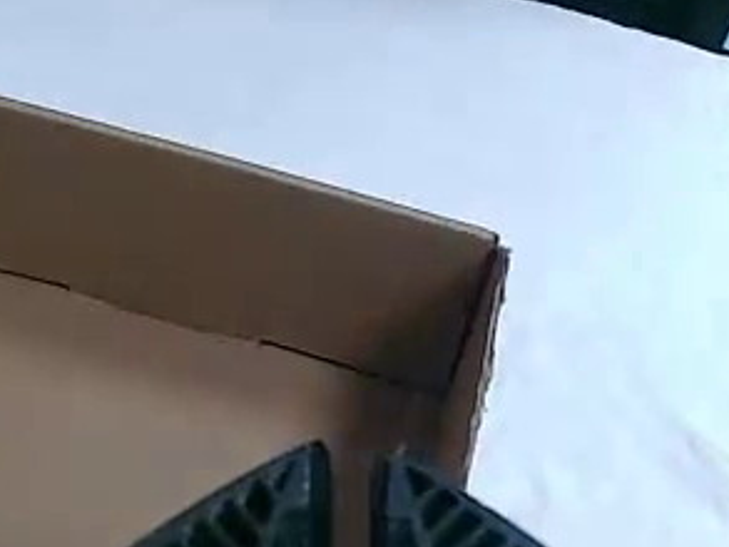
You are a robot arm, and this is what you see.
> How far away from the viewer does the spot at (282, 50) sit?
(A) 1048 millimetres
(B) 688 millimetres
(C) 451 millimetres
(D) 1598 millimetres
C
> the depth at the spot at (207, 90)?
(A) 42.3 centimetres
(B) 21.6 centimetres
A
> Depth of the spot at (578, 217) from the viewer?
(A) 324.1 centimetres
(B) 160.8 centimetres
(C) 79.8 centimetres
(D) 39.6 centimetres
D
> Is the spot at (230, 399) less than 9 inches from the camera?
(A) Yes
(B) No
B
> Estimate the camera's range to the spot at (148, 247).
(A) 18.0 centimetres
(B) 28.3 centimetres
B
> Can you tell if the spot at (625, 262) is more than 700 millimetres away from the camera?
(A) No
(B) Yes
A
